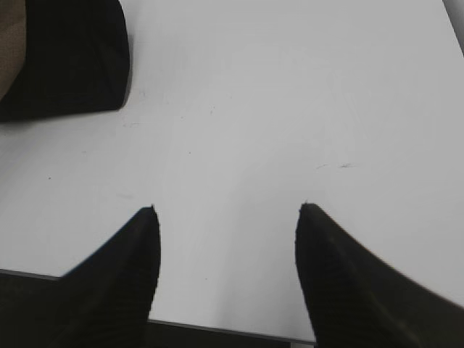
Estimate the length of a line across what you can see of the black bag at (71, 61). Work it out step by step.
Actual size ≈ 11.9 cm
Endpoints: (25, 61), (130, 61)
Size in the image = 130 - 25 = 105 px
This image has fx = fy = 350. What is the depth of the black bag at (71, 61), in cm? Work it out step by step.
Depth = focal length · actual size / size in the image = 350 · 11.9 / 105 = 39.7 cm
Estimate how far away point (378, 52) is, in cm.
49.3
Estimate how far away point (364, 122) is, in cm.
42.0
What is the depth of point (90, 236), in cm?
33.9
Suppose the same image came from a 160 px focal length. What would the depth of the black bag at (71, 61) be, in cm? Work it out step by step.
Depth = focal length · actual size / size in the image = 160 · 11.9 / 105 = 18.1 cm
